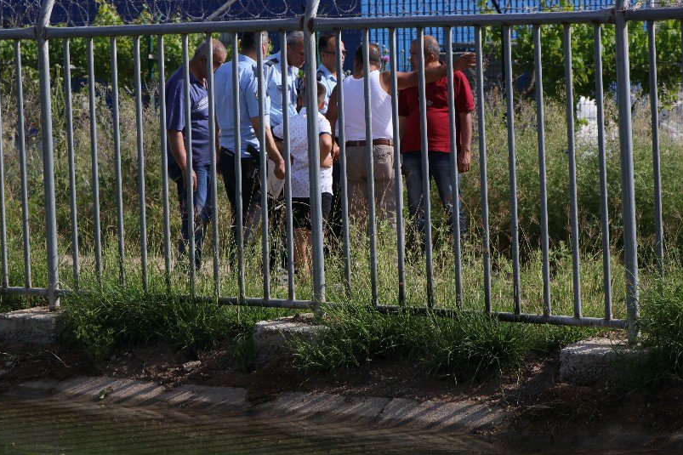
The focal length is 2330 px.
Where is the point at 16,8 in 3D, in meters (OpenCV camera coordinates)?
(-6.48, -4.36, 46.47)

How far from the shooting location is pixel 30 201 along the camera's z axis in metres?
19.0

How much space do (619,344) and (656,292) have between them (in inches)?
18.1

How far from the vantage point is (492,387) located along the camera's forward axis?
1048 centimetres

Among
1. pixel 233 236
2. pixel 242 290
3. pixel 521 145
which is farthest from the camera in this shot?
pixel 521 145

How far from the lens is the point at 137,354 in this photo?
1231 centimetres

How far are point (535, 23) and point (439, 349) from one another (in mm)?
1549

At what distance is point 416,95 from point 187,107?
4.15m

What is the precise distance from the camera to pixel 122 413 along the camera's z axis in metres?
11.3

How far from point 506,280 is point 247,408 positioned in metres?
1.69

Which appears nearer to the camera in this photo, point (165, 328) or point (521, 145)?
point (165, 328)

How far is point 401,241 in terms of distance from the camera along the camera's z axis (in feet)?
36.1

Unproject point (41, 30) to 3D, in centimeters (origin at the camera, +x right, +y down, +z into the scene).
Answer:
(-162, -107, 1259)

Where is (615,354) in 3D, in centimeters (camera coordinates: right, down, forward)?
(119, 55, 1011)

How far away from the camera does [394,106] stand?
11046 millimetres

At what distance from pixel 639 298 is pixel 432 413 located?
42.1 inches

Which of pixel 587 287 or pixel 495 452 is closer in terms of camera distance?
pixel 495 452

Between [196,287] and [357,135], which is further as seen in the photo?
[357,135]

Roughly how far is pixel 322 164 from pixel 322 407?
11.2 ft

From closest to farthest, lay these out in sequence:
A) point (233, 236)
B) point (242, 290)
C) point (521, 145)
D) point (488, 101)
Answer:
point (242, 290) → point (233, 236) → point (521, 145) → point (488, 101)

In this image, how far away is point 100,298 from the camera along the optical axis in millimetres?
12403

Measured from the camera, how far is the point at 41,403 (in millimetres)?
11802

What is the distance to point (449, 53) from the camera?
34.5ft
